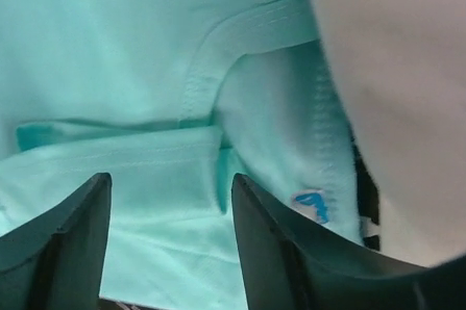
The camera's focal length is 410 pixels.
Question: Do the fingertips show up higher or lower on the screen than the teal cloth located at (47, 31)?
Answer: lower

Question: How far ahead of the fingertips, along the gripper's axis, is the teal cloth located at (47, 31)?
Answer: about 3 inches

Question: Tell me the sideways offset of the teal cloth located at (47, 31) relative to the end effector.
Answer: left by 2 inches

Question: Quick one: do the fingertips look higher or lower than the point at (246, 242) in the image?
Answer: higher

